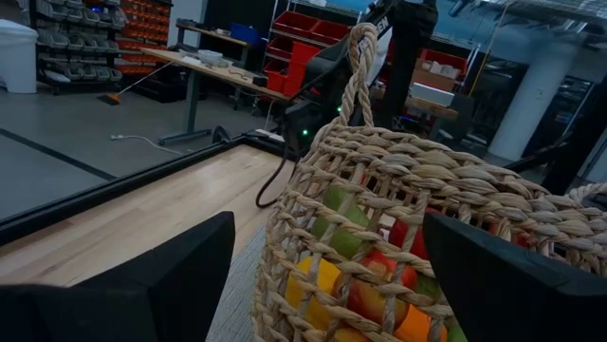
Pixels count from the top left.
### Looking down the gripper's axis, how far ahead of the tips is the red apple at (399, 229)?
[a] 2.5 inches
[b] 1.2 inches
[c] 0.6 inches
[d] 4.9 inches
a

### Looking down the gripper's axis, how far ahead of the tips is the basket at (332, 213)?
[a] 3.2 inches
[b] 7.0 inches
a

### Looking down the gripper's axis, how far ahead of the tips is the green pear at (346, 242)?
[a] 1.3 inches
[b] 5.2 inches
[c] 2.6 inches
c

### Shift the hand to face the red apple at (399, 229): how much over and up or down?
[a] 1.8 inches to the right, 1.5 inches down
[b] 1.8 inches to the left, 1.5 inches down
[c] 1.8 inches to the left, 1.5 inches up
[d] 1.8 inches to the right, 1.5 inches up
a

### Follow the gripper's pointing line: does it get within 1.4 inches of the green pear at (346, 242)?
[a] Yes
[b] No
b

